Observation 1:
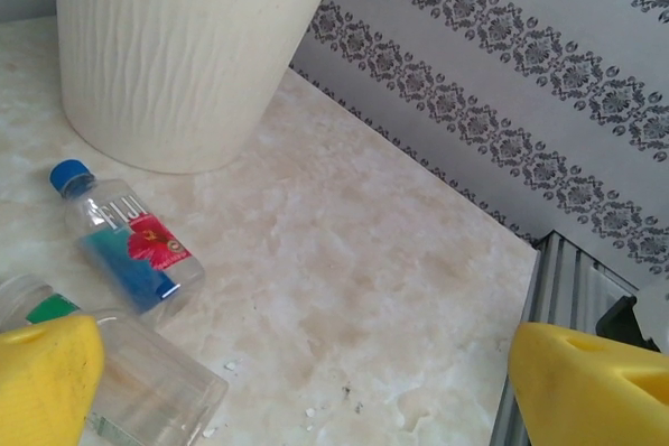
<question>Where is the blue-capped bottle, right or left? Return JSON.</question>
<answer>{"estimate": "left"}</answer>
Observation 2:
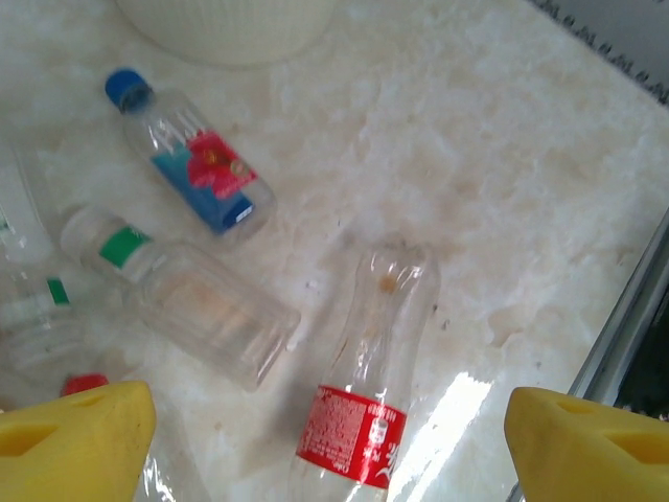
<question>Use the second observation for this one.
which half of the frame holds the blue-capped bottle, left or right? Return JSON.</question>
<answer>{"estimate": "left"}</answer>
